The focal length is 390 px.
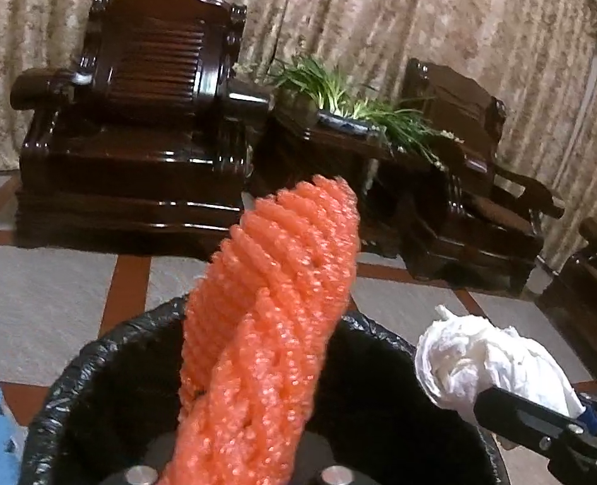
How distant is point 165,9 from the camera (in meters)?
1.47

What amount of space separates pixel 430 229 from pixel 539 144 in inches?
64.44

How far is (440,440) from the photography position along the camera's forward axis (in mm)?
288

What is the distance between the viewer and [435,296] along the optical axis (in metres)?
1.63

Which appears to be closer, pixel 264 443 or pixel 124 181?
pixel 264 443

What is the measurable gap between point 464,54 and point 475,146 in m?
0.58

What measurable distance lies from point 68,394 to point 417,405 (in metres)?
0.28

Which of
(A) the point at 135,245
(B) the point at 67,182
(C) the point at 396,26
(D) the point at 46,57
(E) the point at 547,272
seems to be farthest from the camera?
(E) the point at 547,272

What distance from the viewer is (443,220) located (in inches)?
63.21

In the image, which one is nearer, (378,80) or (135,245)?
(135,245)

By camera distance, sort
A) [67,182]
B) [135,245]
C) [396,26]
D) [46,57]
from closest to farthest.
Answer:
[67,182], [135,245], [46,57], [396,26]

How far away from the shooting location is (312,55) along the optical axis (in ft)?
5.98

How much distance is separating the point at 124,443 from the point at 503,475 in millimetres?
290

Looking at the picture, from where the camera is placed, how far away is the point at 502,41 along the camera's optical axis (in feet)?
6.63

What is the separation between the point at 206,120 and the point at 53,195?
28.98 inches

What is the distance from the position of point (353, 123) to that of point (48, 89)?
3.666 feet

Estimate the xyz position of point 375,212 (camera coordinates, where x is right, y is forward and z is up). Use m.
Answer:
(0.388, 1.926, 0.154)

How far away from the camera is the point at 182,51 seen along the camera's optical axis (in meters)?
1.55

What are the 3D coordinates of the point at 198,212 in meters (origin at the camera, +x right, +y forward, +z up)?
(-0.323, 1.246, 0.104)

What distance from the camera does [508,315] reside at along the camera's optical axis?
176.2cm

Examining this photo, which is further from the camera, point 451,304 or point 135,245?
point 451,304

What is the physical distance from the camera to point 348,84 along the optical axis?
76.56 inches

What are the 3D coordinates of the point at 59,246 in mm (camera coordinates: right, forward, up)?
(-833, 1189, 14)
